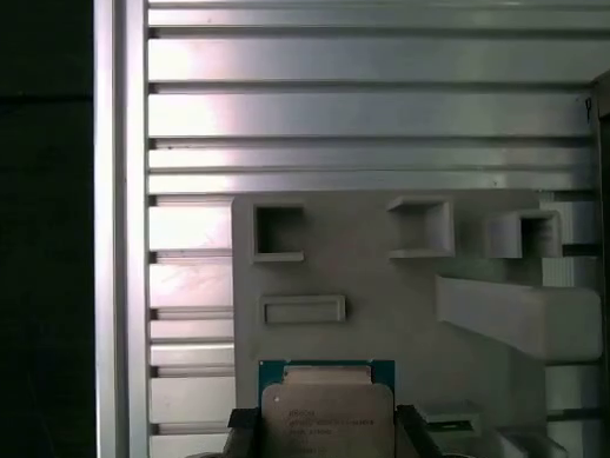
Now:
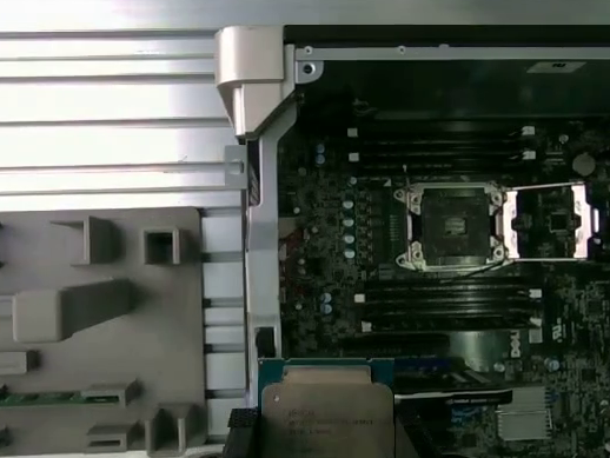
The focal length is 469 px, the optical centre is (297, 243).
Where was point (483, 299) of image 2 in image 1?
out of view
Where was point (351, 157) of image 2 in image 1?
out of view
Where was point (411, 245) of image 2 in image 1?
out of view
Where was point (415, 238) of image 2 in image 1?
out of view
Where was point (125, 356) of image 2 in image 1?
[453, 370]
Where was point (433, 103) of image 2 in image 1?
out of view
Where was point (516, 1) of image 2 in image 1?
out of view
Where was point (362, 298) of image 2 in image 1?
out of view
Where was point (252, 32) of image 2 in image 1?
out of view
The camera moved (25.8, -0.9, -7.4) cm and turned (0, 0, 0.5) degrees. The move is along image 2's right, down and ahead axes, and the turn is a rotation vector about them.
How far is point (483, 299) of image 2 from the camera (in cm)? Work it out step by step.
Match in image 1: out of view, so can't triangulate
Estimated depth: about 39.6 cm
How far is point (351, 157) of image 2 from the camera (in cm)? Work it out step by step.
Match in image 1: out of view, so can't triangulate
Estimated depth: about 37.8 cm
